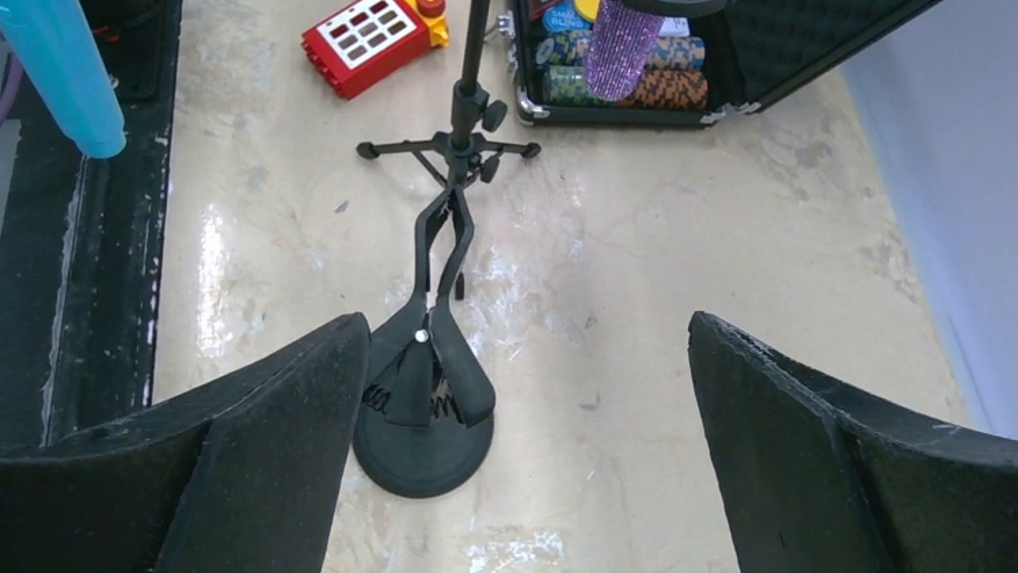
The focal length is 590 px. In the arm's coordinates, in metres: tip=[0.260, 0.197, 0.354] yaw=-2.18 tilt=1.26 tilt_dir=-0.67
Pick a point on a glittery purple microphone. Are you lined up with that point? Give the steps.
Glittery purple microphone: at (627, 29)
Where the gripper would land if lowered vertically: (501, 392)
Offset right in the picture ~ 0.070 m
Offset up in the picture ~ 0.210 m
Picture right, in the arm's axes = (cos(yaw), sin(yaw)) = (cos(-2.18), sin(-2.18)) = (-0.572, -0.820)
Picture up, in the arm's axes = (-sin(yaw), cos(yaw)) = (0.820, -0.572)
Move = offset right * picture right + offset up * picture up = 0.070 * (-0.572, -0.820) + 0.210 * (0.820, -0.572) = (0.132, -0.178) m
Target = tip + move = (0.260, 0.197) + (0.132, -0.178) = (0.392, 0.019) m
Distance to move = sqrt(0.132**2 + (-0.178)**2) = 0.222 m
Lined up (within 0.02 m)? 0.222 >= 0.02, so no
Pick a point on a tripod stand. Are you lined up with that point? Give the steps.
Tripod stand: at (395, 450)
Where the gripper would land if lowered vertically: (501, 392)
Offset right in the picture ~ -0.039 m
Offset up in the picture ~ 0.016 m (measured in the arm's xy plane; from this camera angle, the point appears below the landing spot)
Picture right, in the arm's axes = (cos(yaw), sin(yaw)) = (cos(-2.18), sin(-2.18)) = (-0.572, -0.820)
Picture up, in the arm's axes = (-sin(yaw), cos(yaw)) = (0.820, -0.572)
Move = offset right * picture right + offset up * picture up = -0.039 * (-0.572, -0.820) + 0.016 * (0.820, -0.572) = (0.035, 0.023) m
Target = tip + move = (0.260, 0.197) + (0.035, 0.023) = (0.295, 0.220) m
Distance to move = sqrt(0.035**2 + 0.023**2) = 0.042 m
Lined up (within 0.02 m)? 0.042 >= 0.02, so no
